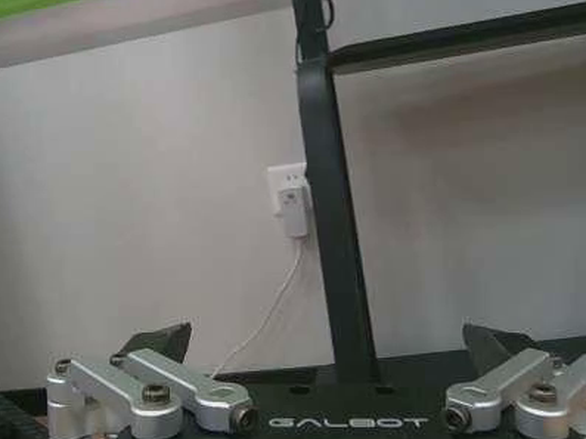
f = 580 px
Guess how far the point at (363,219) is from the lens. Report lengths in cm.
100.0cm
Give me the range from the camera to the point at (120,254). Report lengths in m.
1.096m
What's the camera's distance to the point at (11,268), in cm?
114.1cm
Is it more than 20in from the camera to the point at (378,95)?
yes
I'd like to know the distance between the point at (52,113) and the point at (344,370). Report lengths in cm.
71.7cm
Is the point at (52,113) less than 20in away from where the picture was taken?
no
